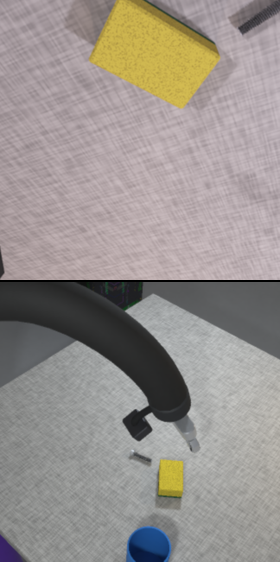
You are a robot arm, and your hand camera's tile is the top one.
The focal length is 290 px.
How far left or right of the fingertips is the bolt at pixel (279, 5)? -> 8.2 cm to the right
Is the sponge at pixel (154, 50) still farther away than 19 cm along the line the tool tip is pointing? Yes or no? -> no
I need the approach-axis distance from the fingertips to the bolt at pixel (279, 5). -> ~15.5 cm
